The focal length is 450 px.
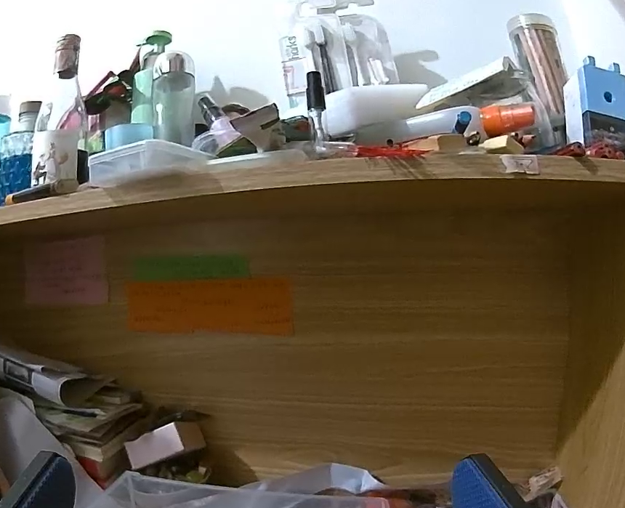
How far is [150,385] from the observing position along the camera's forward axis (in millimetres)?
521

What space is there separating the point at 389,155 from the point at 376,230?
0.720 feet

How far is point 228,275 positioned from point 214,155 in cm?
22.1

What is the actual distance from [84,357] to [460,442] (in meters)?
0.49

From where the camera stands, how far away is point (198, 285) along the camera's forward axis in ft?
1.67

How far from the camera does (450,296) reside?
466mm

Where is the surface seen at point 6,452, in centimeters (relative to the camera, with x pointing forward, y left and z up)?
(36.8, 33.1, -20.4)

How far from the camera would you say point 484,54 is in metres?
0.48

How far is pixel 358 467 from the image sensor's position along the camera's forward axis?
48.2 cm

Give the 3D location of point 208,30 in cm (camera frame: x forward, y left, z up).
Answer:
(52.4, 12.5, 29.7)

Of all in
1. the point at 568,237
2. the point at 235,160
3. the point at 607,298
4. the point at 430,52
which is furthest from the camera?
the point at 430,52

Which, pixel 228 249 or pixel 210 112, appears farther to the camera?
pixel 228 249

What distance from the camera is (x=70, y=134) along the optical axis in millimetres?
343

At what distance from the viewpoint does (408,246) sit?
0.47 meters

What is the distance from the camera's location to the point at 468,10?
47.9cm

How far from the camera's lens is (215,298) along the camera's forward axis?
507 mm

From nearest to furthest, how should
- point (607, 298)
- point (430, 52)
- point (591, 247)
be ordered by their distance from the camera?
point (607, 298)
point (591, 247)
point (430, 52)

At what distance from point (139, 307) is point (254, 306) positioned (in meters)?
0.15

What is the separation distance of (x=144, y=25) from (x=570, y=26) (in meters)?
0.56

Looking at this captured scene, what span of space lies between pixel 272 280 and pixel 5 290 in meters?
0.41

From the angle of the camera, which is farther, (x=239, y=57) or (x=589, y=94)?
(x=239, y=57)

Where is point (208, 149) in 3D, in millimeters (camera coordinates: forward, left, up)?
(309, 71, 76)
